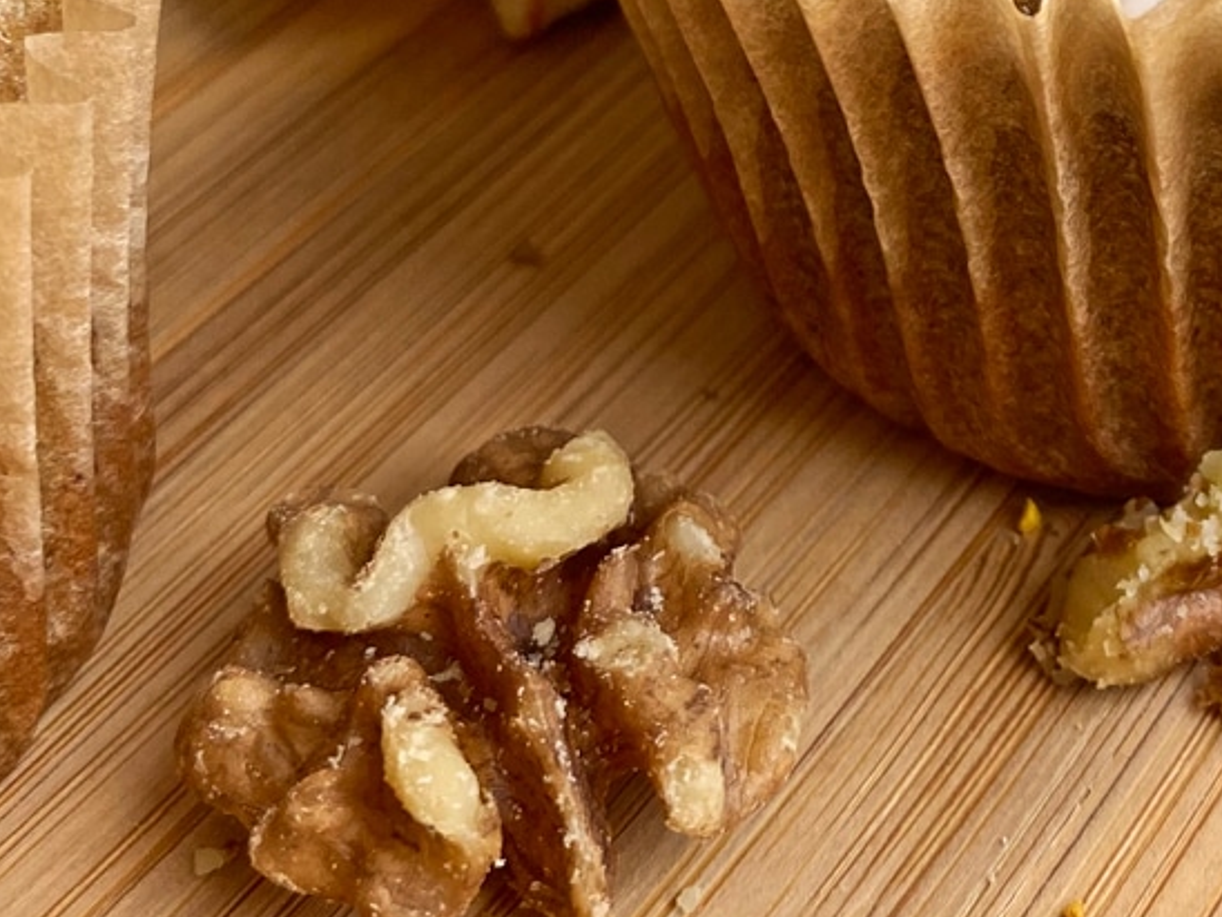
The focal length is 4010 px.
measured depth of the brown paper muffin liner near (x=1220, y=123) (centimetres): 19.1
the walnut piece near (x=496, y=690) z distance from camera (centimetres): 18.4
